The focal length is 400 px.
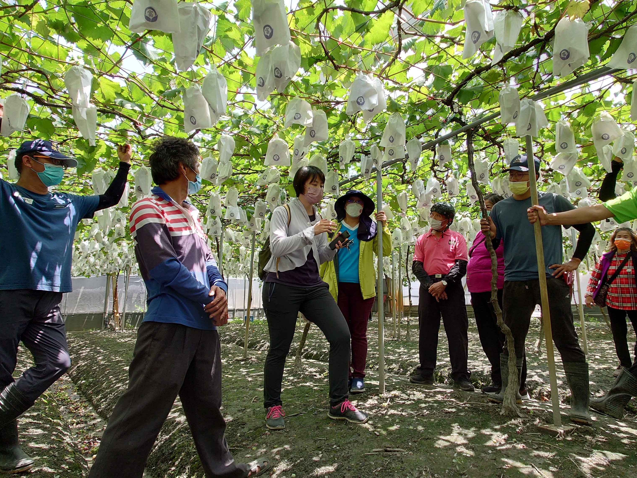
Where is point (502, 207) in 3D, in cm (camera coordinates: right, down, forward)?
(139, -24, 293)

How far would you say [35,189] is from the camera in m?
2.43

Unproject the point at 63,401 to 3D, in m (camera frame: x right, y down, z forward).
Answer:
(-3.03, 1.93, 4.90)

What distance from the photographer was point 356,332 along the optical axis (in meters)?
3.33

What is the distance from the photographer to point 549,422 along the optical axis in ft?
8.06

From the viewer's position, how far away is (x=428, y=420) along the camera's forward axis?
256 centimetres

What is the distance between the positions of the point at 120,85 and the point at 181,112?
21.5 inches

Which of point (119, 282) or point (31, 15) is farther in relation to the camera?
point (119, 282)

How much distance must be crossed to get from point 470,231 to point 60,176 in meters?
7.02

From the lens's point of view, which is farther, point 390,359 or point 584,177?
point 390,359

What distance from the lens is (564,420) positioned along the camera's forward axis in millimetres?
2476

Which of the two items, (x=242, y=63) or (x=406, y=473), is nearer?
(x=406, y=473)

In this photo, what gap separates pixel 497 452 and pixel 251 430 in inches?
59.2

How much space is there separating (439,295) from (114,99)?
3.38m

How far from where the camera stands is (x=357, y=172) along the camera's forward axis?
6369 millimetres

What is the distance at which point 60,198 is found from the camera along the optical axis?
8.16 ft

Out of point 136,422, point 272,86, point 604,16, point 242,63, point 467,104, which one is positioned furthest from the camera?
point 467,104

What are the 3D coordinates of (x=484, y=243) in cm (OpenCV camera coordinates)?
(155, 4, 363)

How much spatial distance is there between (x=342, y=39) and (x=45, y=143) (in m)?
1.99

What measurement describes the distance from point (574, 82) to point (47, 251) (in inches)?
138

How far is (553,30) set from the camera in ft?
8.36

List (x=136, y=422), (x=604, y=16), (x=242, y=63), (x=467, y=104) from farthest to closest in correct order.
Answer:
(x=467, y=104) > (x=242, y=63) > (x=604, y=16) > (x=136, y=422)

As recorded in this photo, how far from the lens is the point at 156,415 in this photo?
1626mm
